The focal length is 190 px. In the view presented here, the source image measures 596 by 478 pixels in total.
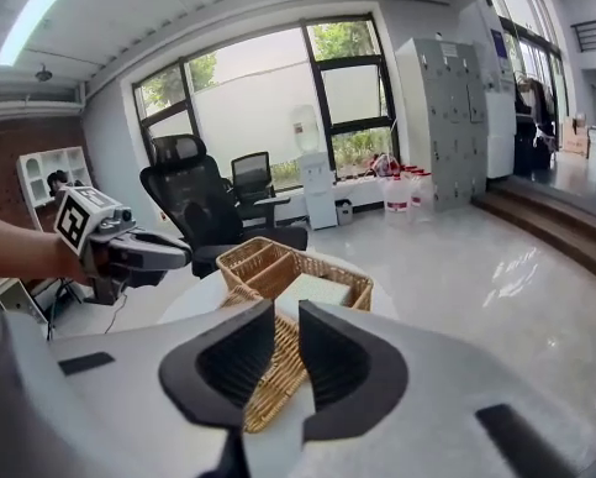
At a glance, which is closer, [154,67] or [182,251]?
[182,251]

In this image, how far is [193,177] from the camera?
2.921 feet

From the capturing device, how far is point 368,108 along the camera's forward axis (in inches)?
79.40

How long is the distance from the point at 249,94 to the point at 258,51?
61.8 cm

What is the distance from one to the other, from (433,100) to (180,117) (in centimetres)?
315.6

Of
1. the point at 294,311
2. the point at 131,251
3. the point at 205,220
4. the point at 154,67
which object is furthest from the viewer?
the point at 154,67

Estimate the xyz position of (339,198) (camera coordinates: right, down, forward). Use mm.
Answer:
(510, -483, 2187)

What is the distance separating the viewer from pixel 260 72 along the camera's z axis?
1.789 m

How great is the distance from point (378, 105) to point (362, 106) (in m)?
0.231

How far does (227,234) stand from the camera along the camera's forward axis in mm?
1083

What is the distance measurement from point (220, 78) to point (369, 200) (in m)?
2.551

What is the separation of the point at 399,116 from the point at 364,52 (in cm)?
99.7

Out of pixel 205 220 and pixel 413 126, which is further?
pixel 413 126

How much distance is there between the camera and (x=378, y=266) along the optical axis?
142.9 cm

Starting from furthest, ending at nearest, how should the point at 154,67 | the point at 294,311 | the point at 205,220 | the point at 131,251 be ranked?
the point at 154,67 > the point at 205,220 > the point at 294,311 > the point at 131,251

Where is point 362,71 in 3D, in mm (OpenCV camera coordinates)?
(877, -2125, 1779)

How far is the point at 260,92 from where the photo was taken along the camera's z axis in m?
1.914

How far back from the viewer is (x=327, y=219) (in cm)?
202.6

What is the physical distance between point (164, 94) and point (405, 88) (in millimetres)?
3232

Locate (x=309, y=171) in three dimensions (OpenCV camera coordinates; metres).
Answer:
(0.118, -0.684, 1.801)

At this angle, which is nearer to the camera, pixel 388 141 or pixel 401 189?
pixel 401 189

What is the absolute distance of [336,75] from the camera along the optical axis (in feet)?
5.957

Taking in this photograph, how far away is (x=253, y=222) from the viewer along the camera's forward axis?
7.305 feet
